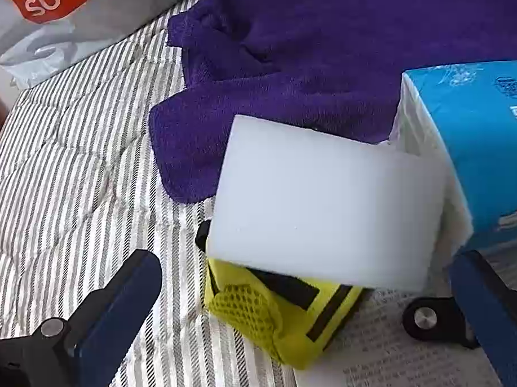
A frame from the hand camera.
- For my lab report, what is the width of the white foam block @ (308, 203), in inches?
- About 1.9 inches across.
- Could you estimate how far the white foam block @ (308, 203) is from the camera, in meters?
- It's about 0.111 meters away.
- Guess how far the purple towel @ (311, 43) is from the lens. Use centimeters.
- That's 24.8 centimeters.
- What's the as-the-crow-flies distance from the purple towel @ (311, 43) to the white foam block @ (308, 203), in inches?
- My estimate is 6.7 inches.
